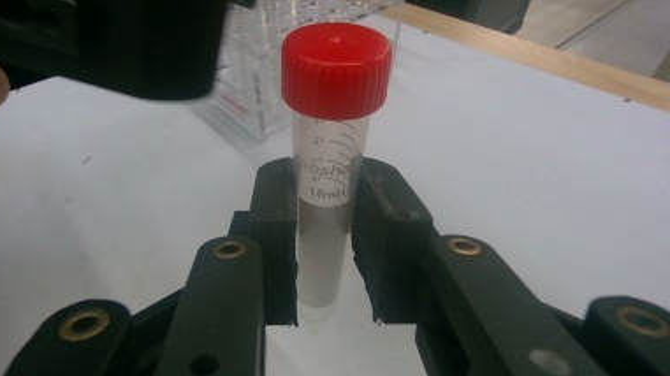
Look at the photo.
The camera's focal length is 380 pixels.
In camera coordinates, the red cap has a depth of 0.060 m.
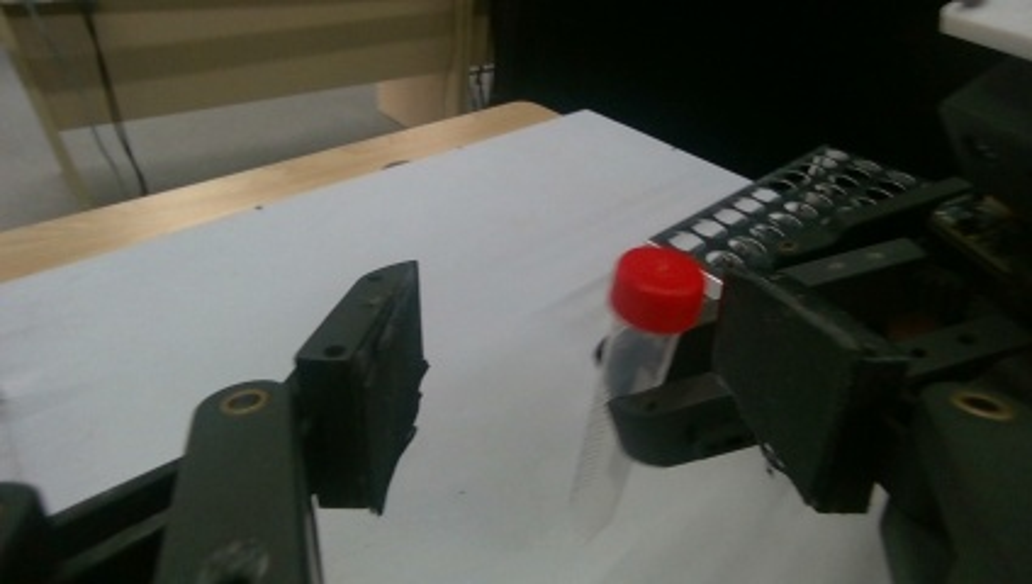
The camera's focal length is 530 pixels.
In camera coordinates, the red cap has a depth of 0.116 m.
